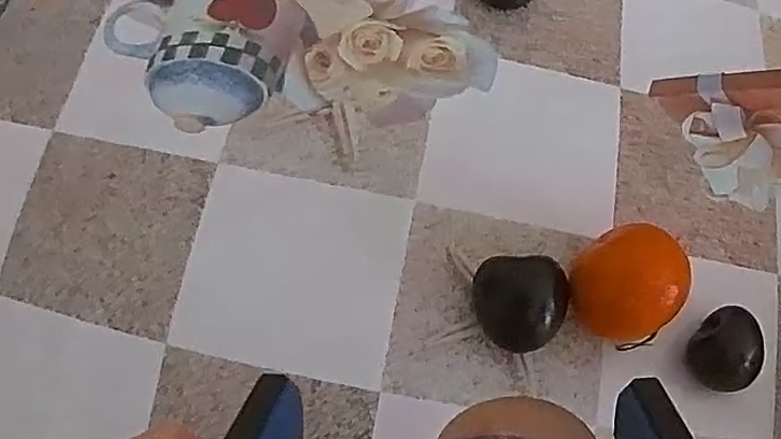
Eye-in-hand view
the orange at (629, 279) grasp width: 1.4 inches
